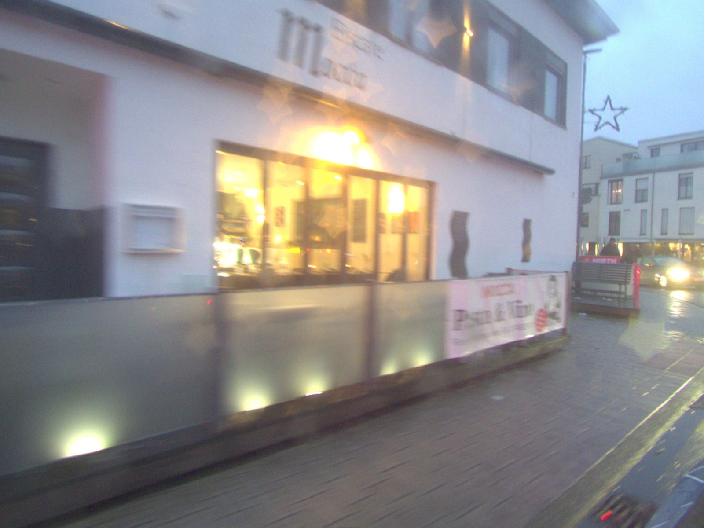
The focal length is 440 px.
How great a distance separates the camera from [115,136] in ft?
14.2

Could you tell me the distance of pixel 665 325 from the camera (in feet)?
29.0

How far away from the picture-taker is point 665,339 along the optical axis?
754 centimetres

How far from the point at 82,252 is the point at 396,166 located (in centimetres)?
463

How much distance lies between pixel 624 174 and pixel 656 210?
4.88 metres

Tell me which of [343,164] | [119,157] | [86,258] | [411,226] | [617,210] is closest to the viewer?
[119,157]

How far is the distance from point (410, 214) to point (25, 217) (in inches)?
257

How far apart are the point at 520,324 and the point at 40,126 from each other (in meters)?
6.01

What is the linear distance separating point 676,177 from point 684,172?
0.79 m

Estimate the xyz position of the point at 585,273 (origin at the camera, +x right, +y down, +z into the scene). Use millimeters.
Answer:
(6625, 240, 12410)

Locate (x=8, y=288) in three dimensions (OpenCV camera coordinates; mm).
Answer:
(-4627, 320, 5851)

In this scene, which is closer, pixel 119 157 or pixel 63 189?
pixel 119 157

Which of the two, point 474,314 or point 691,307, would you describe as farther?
point 691,307

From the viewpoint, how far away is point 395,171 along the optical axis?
7207mm

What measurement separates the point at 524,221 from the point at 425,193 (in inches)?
135

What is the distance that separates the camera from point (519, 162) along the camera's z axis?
10.1 meters

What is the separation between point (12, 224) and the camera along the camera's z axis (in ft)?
15.4

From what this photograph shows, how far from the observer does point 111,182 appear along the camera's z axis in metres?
4.35

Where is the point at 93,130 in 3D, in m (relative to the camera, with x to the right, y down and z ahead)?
(-2.92, -1.45, 4.91)

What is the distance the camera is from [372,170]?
6.93 metres

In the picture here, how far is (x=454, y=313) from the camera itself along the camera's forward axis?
454 centimetres

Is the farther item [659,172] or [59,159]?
[659,172]

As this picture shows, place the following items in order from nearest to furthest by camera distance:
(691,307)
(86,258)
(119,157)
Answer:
(119,157) < (86,258) < (691,307)
